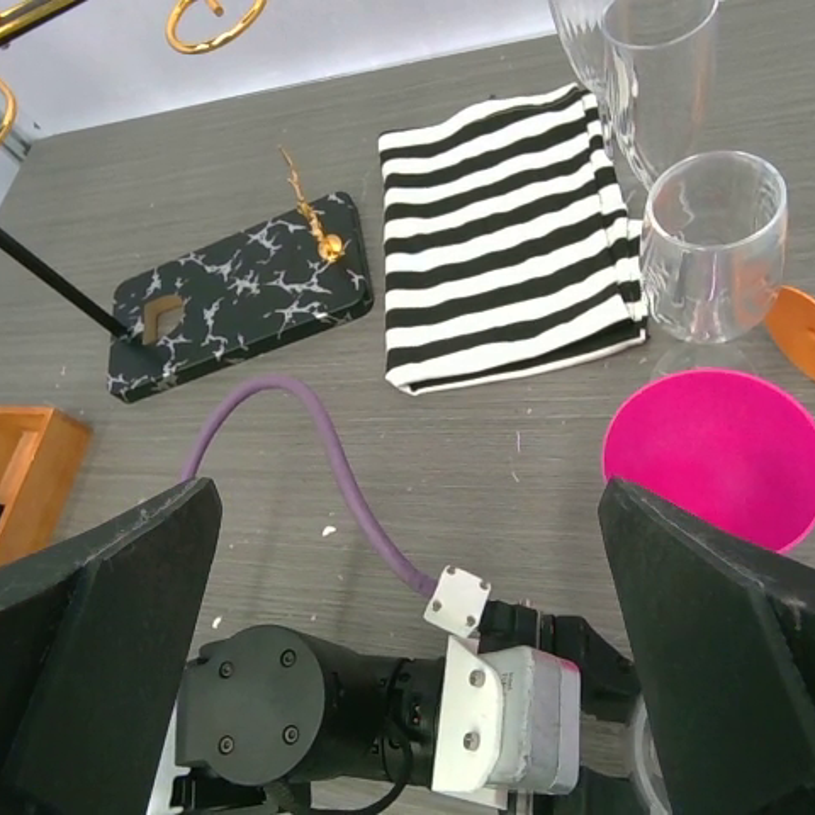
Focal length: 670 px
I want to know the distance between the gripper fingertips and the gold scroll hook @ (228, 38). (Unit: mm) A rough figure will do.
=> About 278 mm straight-line.
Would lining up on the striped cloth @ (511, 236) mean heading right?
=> Yes.
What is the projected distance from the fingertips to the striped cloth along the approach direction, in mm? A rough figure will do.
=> 378 mm.
